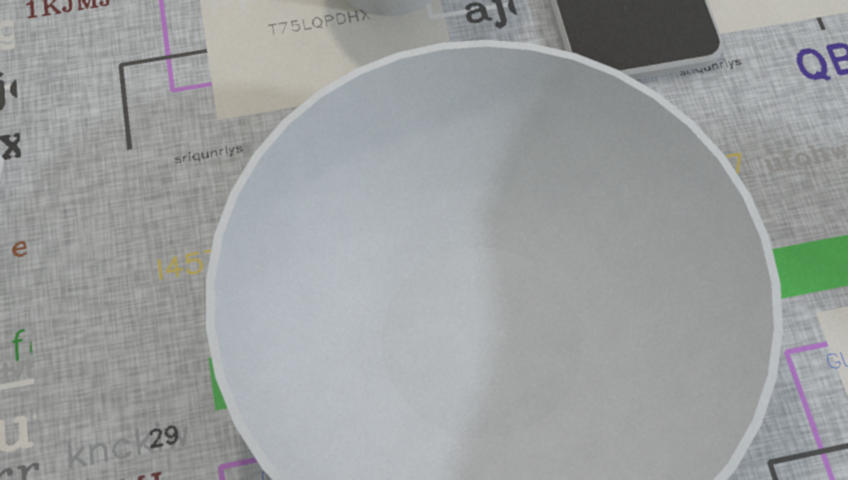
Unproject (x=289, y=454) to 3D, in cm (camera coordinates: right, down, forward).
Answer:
(-4.5, 7.2, 33.7)

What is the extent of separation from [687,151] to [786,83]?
0.366ft

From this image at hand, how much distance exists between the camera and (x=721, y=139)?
44.0 cm

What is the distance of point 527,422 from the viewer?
38.5cm

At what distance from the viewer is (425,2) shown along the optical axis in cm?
46.2

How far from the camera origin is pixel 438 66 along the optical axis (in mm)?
381

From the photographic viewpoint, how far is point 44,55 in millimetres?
451

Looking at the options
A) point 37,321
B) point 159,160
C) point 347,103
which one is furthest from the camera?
point 159,160

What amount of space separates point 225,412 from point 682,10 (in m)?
0.268

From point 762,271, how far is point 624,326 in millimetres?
67

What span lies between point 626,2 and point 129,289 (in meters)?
0.253

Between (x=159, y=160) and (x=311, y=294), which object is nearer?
(x=311, y=294)

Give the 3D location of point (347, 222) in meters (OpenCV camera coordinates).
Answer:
(-0.030, -0.007, 0.400)

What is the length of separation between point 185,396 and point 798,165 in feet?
0.904

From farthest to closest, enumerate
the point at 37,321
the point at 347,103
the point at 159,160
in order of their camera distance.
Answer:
the point at 159,160 > the point at 37,321 > the point at 347,103

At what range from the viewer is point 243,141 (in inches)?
17.16

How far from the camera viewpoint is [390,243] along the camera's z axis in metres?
0.410

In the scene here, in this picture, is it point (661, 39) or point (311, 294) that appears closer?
point (311, 294)

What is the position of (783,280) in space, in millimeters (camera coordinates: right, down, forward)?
(148, 17, 414)

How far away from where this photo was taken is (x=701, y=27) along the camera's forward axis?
45.2 cm

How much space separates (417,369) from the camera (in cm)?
39.3

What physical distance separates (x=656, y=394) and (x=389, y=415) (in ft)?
0.331

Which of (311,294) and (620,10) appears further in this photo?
(620,10)
